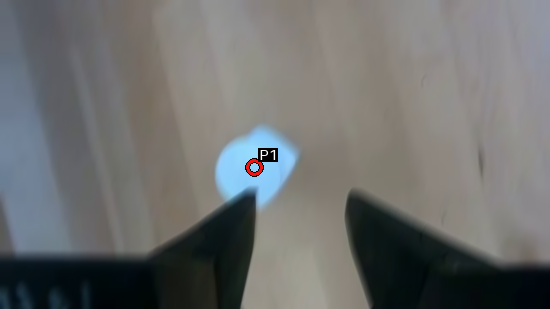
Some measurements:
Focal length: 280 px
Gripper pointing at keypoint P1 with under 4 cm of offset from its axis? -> yes
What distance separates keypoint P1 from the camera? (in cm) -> 15.9 cm
